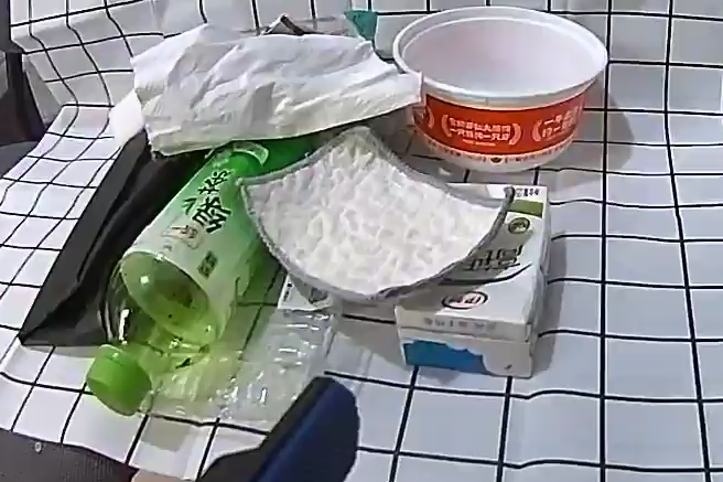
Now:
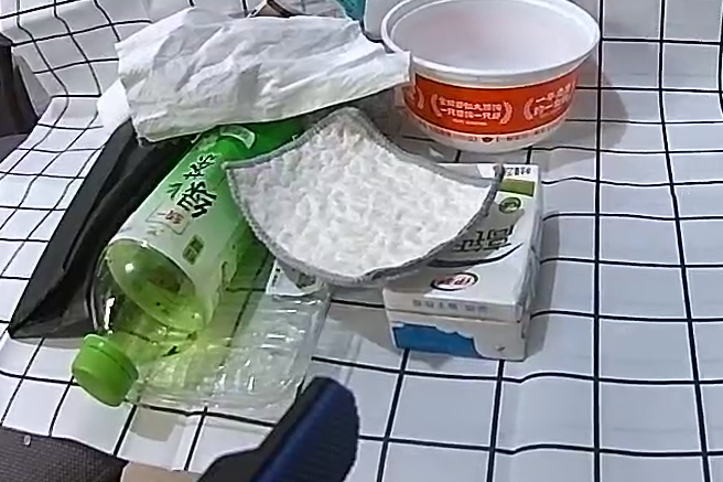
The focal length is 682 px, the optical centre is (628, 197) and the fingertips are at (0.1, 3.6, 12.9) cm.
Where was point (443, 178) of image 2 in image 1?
[453, 197]
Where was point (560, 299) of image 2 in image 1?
[567, 318]
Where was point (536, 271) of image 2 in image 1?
[544, 291]
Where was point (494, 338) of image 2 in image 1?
[502, 355]
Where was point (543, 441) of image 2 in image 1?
[550, 457]
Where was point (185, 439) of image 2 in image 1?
[197, 449]
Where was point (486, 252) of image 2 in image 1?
[496, 271]
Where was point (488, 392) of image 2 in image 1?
[496, 408]
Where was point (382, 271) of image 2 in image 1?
[394, 289]
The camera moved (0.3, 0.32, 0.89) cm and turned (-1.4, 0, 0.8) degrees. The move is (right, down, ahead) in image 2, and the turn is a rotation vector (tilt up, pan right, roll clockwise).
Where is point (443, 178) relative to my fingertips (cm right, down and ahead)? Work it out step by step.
In image 1: (453, 197)
Lens distortion: small
Corrected for the turn = (453, 197) rotated by (1.4, 0, -0.8) degrees = (453, 183)
Disparity in x = 453 - 443 = 10 px
Pixels from centre = 453 - 628 = -175 px
Depth = (focal length * move right - pixels from centre * move ahead) / disparity = (682 * 0.3 - (-175) * 0.89) / 10 = (204.6 - (-155.75)) / 10 = 360.35 / 10 = 36.0 cm
Right of the camera ~ -10.0 cm
Down from the camera ~ -1.1 cm
Offset = (right, down, depth) - fingertips = (-10.0, -1.1, 36.0) - (0.1, 3.6, 12.9) = (-10.1, -4.7, 23.1) cm
Between the fingers? no
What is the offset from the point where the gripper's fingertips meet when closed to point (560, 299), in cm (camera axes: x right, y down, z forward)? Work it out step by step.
In image 1: (567, 318)
Lens distortion: small
Corrected for the turn = (567, 318) rotated by (1.4, 0, -0.8) degrees = (569, 302)
Disparity in x = 569 - 560 = 9 px, too small to triangulate
Depth ~ 34.7 cm
Right of the camera = (x - centre x) * depth / focal length = (560 - 628) * 34.7 / 682 = -3.5 cm
Down from the camera = (y - centre y) * depth / focal length = (299 - 197) * 34.7 / 682 = 5.2 cm
Offset = (right, down, depth) - fingertips = (-3.5, 5.2, 34.7) - (0.1, 3.6, 12.9) = (-3.6, 1.6, 21.8) cm
Between the fingers? no
